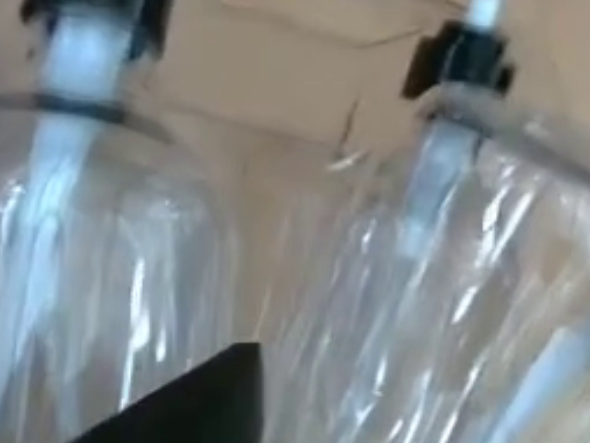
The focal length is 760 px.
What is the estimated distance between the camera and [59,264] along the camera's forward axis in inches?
6.64

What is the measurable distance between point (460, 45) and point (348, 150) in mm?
125

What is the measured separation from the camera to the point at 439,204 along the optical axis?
21.2cm

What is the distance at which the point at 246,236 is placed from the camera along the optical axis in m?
0.30

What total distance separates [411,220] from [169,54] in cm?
14.1

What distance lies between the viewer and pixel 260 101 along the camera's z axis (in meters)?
0.32

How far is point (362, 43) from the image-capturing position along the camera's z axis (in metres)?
0.34

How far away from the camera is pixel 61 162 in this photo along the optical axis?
164 millimetres

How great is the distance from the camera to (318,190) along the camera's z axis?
31.9 cm

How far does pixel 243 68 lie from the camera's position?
1.042 feet

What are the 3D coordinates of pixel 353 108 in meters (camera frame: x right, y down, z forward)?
(0.027, -0.050, 0.336)

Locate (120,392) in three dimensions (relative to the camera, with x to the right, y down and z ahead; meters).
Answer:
(-0.041, 0.041, 0.181)

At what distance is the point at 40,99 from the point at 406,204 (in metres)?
0.10

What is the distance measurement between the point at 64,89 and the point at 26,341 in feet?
0.18

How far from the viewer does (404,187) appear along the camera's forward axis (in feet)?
0.69

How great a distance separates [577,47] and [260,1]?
183mm

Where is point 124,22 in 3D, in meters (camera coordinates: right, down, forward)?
(-0.035, -0.042, 0.163)

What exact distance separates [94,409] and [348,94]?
0.20 m
